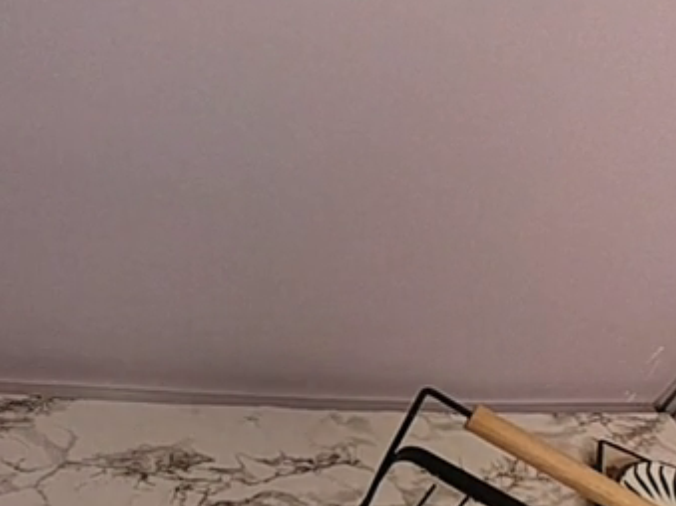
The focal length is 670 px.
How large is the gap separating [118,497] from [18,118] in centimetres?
30.1

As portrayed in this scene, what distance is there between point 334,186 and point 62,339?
0.272 metres

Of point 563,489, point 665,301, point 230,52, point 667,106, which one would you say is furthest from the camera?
point 665,301

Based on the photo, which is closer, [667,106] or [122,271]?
[122,271]

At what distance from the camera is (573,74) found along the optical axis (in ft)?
1.769

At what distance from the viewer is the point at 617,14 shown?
51.3cm

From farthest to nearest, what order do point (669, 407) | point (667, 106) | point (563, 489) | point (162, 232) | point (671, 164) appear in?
point (669, 407), point (563, 489), point (671, 164), point (667, 106), point (162, 232)

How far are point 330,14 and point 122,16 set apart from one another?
14.4 cm

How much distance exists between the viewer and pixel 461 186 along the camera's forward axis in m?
0.581

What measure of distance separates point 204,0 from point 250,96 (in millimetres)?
81

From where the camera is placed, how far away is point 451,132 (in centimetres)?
54.5

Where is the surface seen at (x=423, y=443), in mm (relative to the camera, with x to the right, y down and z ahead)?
(87, 195, 667)

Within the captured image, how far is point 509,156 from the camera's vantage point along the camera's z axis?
57.4 centimetres

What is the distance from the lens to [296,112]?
0.499 m

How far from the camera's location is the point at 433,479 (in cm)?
62.5

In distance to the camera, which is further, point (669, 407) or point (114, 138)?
point (669, 407)

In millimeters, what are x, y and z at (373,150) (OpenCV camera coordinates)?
(28, -82, 537)

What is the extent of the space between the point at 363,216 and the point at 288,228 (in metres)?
0.066

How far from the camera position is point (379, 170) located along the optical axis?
54.9 cm

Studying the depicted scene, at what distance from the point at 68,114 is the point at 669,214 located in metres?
0.596

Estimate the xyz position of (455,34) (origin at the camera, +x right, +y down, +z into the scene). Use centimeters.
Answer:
(8.8, -16.8, 49.3)

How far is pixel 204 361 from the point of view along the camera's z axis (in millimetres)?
618

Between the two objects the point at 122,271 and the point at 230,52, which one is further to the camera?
the point at 122,271
